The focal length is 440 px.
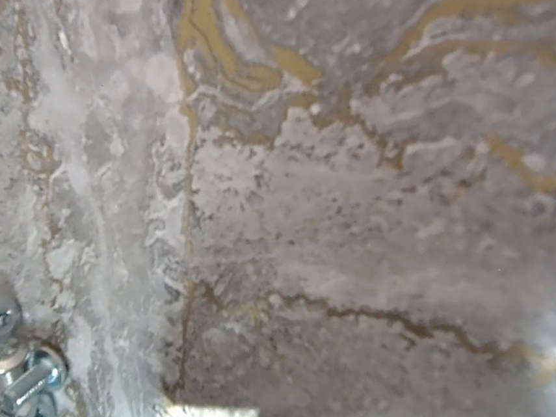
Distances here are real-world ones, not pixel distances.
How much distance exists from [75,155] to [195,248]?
0.113 ft

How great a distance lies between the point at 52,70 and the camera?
89 millimetres

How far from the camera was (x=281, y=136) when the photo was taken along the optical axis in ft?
0.269

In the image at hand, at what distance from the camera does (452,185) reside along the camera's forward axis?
7.8cm

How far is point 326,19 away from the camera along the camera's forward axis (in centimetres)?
7.6

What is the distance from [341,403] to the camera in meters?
0.092

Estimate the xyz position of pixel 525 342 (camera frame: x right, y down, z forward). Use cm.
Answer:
(3.9, 2.0, 8.1)

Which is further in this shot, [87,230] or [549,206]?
[87,230]

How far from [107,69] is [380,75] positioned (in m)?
0.054

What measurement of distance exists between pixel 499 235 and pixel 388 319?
2.2 cm

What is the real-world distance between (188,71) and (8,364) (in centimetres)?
8.8

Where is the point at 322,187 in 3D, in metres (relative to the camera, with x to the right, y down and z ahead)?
(0.007, -0.004, 0.082)

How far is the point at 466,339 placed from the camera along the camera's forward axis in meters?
0.083

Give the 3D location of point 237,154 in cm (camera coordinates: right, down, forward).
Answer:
(-0.9, -1.0, 8.5)

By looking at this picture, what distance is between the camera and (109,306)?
100 mm

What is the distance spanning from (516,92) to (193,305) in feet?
0.224

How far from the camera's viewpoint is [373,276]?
8.4 cm

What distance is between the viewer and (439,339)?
0.277 ft

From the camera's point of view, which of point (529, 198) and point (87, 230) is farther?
point (87, 230)
